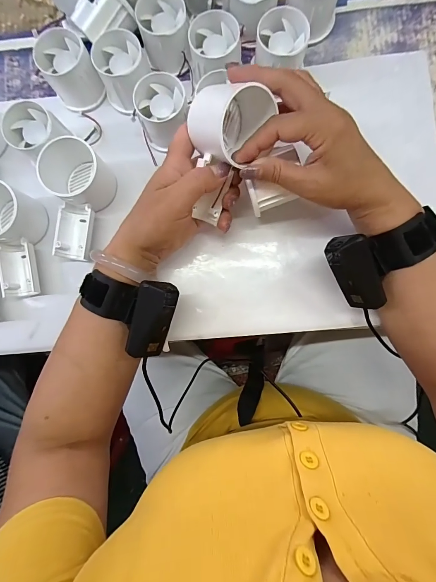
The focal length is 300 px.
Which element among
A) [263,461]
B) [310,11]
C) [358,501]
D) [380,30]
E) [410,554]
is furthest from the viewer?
[380,30]

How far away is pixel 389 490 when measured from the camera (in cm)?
19.1

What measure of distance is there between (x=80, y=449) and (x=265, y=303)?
22.3 centimetres

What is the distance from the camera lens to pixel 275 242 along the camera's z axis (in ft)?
1.065

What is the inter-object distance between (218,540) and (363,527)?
0.087 meters

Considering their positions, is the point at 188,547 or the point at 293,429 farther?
the point at 293,429

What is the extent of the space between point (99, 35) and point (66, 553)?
44.0 cm

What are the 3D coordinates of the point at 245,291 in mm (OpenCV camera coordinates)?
(29, 0, 322)

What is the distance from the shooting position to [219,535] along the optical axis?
180 millimetres

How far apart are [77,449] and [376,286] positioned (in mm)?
300

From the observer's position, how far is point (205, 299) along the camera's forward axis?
0.319 m

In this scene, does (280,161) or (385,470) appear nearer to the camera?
(385,470)

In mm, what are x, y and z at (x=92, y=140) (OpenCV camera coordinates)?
(-142, -170, 336)

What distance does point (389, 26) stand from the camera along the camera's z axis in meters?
0.328

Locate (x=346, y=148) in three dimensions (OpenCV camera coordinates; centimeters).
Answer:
(9.7, -10.7, 22.3)

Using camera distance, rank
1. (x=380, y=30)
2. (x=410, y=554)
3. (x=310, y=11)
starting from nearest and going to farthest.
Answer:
(x=410, y=554), (x=310, y=11), (x=380, y=30)

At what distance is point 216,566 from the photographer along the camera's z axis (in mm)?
164

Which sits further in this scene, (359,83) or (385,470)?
(359,83)

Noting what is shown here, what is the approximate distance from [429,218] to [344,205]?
0.074 m

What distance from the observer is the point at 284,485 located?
203mm

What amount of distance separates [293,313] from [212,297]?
0.293 ft

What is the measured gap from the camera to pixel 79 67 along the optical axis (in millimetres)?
299

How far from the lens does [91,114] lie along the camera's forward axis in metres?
0.338
